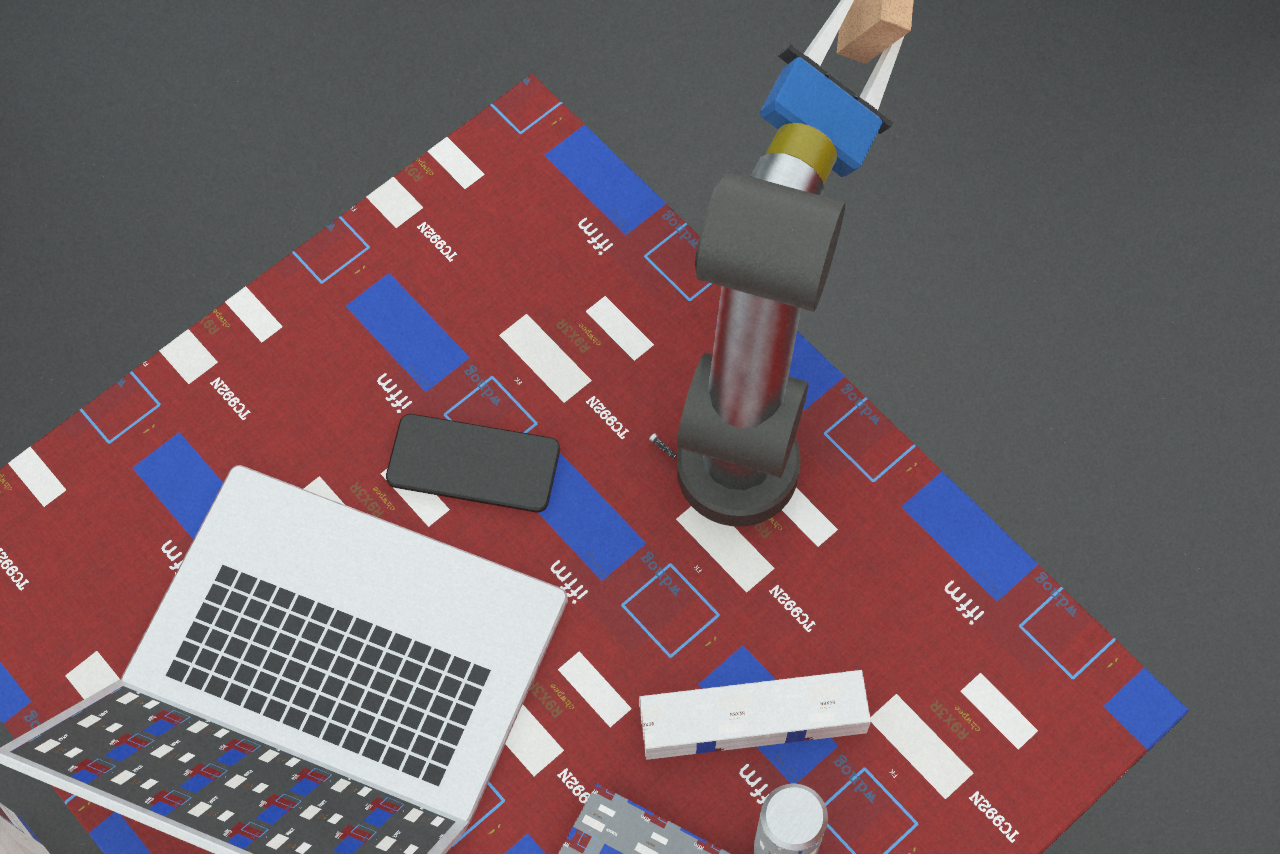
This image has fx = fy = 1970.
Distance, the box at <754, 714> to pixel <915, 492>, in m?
approximately 0.27 m
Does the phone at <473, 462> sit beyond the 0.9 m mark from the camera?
yes
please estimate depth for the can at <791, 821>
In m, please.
approximately 1.55 m
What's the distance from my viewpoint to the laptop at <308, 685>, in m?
approximately 1.72 m
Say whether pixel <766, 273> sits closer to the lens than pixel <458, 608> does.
yes
